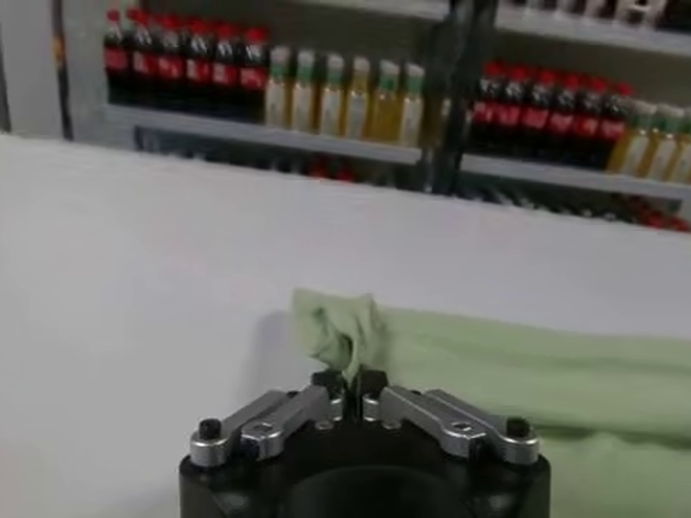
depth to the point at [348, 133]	124.9 cm
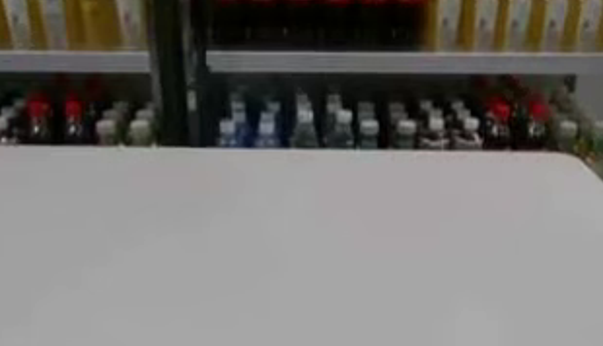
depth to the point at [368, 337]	36.0 cm
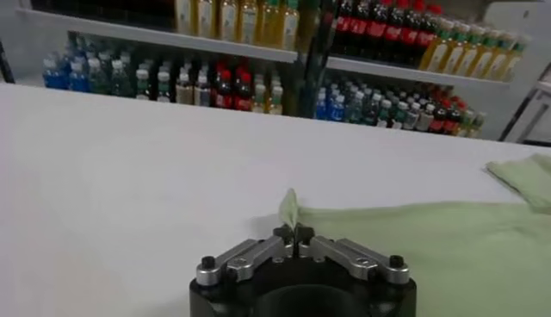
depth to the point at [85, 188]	22.7 cm
